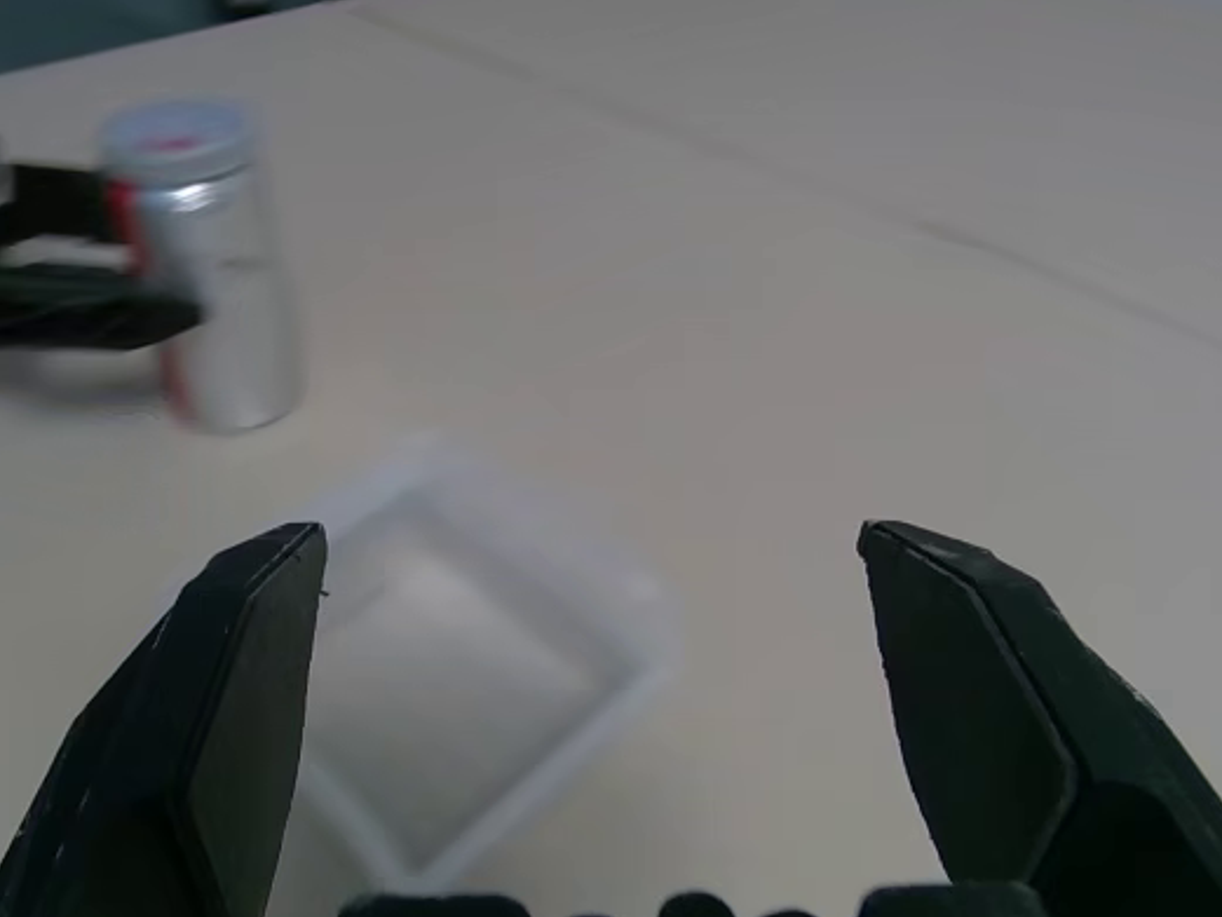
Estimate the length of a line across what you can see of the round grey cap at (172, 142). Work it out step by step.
True span ≈ 4.9 cm
Endpoints: (102, 149), (252, 135)
Apparent span = √((252 - 102)² + (149 - 135)²) = 151 px
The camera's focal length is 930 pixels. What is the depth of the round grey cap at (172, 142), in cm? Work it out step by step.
Distance = focal length · true span / apparent span = 930 · 4.9 / 151 = 30.2 cm
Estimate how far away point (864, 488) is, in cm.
34.4
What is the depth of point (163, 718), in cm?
8.2
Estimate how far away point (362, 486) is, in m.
0.323
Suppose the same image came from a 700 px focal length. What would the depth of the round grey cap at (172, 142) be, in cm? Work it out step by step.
Distance = focal length · true span / apparent span = 700 · 4.9 / 151 = 22.7 cm
